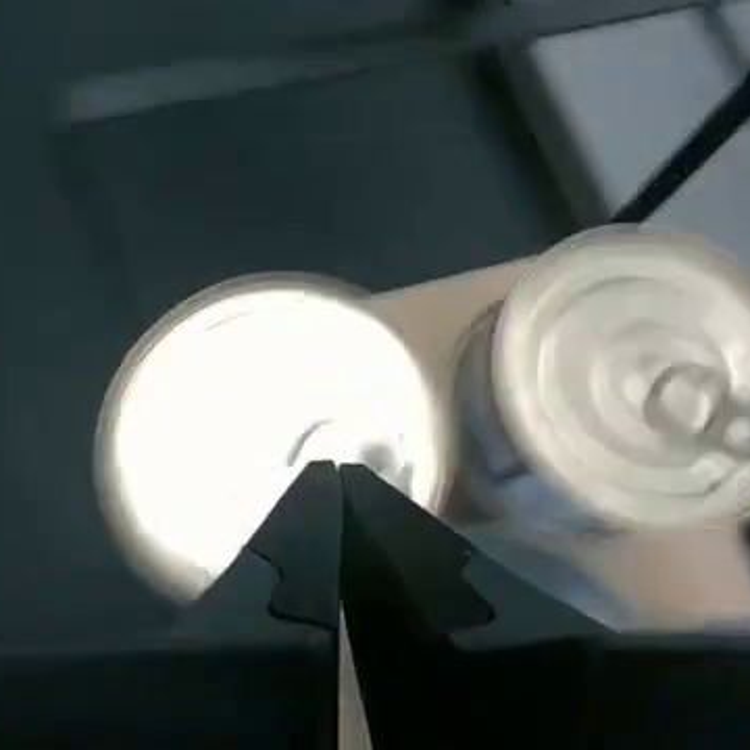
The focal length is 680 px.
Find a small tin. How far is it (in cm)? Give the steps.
Pixel: (267, 382)
Opposite edges: (96, 480), (419, 364)
Apparent size = √((419 - 96)² + (480 - 364)²) = 343 px
Real size ≈ 8.8 cm
Distance from the camera = focal length × real size / apparent size = 680 × 8.8 / 343 = 17.4 cm
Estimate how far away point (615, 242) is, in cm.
19.1
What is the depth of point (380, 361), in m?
0.18
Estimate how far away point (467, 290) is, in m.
0.28
